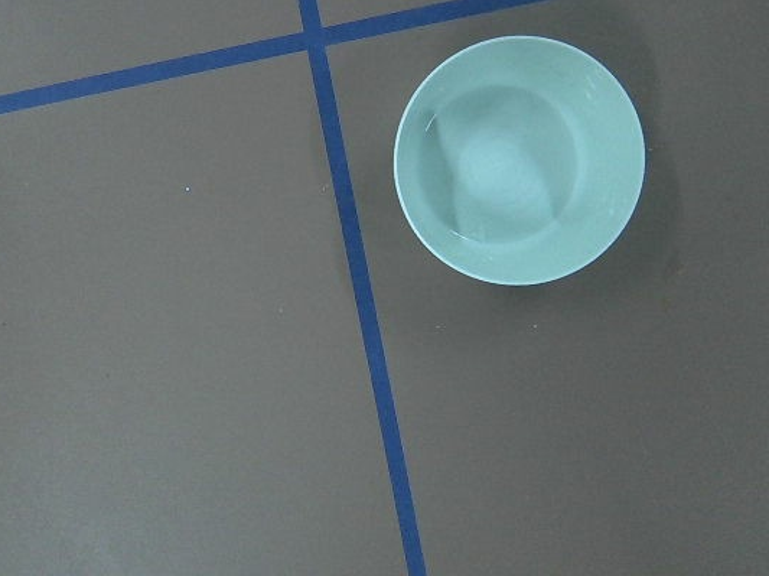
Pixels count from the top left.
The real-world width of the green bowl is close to 122 mm.
